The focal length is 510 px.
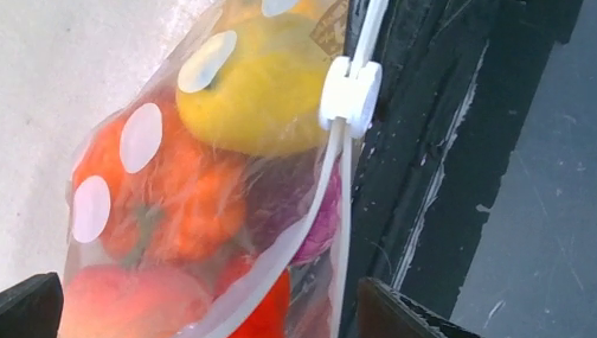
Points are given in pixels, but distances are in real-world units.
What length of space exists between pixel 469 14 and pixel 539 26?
5.8 centimetres

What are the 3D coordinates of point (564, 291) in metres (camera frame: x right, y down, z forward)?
(0.201, 0.094, 0.411)

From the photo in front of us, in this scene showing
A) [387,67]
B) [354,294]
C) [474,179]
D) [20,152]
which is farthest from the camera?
[474,179]

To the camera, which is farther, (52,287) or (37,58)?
(37,58)

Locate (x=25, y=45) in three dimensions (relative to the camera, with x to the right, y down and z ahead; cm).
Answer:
(-18.2, -8.3, 32.5)

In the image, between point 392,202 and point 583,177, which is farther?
point 583,177

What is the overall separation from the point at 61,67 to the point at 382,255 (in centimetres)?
25.9

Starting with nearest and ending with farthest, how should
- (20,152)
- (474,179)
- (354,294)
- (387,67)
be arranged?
(387,67), (20,152), (354,294), (474,179)

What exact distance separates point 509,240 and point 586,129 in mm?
108

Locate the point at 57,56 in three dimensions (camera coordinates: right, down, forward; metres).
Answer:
(-0.162, -0.076, 0.330)

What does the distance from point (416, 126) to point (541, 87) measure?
0.351ft

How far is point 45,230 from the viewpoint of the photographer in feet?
1.043

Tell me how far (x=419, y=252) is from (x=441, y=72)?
0.440 feet

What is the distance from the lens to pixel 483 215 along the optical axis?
1.304 ft

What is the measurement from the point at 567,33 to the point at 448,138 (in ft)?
0.431

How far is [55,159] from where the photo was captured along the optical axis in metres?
0.324

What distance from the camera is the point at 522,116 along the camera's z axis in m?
0.413

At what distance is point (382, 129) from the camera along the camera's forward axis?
0.386 meters

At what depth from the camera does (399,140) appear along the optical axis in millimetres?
388

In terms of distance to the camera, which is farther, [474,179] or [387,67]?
[474,179]

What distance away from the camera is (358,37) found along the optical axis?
4.40 inches

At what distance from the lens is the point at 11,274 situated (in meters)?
0.309

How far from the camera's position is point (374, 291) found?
132 mm
